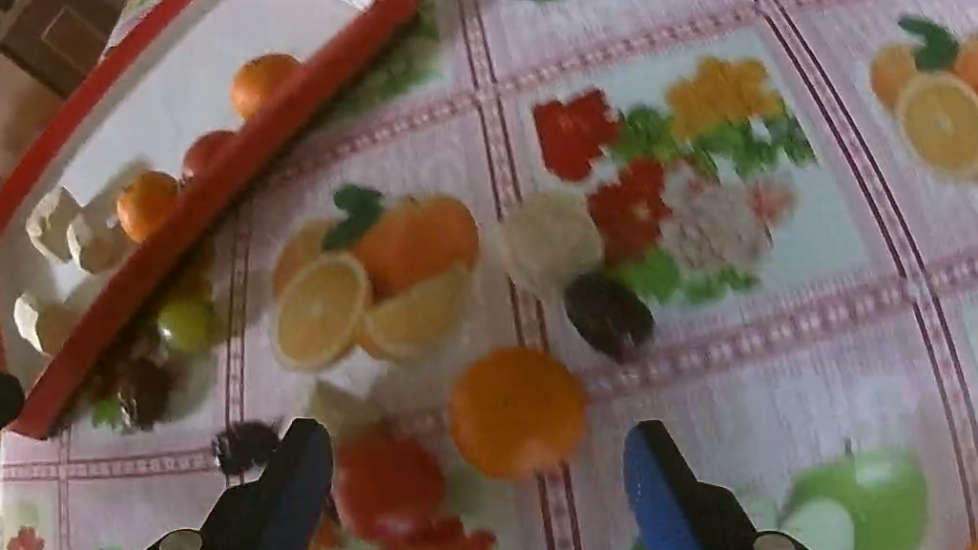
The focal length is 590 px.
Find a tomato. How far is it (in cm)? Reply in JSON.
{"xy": [392, 485], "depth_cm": 15.1}
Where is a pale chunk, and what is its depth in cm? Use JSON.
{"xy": [552, 237], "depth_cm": 16.4}
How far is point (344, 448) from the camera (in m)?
0.165
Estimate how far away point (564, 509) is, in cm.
15.4
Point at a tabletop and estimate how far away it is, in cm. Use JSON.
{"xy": [905, 254], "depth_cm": 14.1}
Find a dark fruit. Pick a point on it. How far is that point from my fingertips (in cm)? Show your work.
Where the fingertips would meet: pixel (475, 440), depth ≈ 12.9 cm
Dark fruit: pixel (607, 316), depth ≈ 15.8 cm
Forward = object depth - fingertip depth = 15.8 - 12.9 = 2.9 cm
Right of the fingertips ≈ 3.6 cm
Down from the fingertips ≈ -2.6 cm
Distance = √(forward² + right² + down²) = √(2.9² + 3.6² + (-2.6)²) = 5.3 cm
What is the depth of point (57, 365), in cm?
21.9
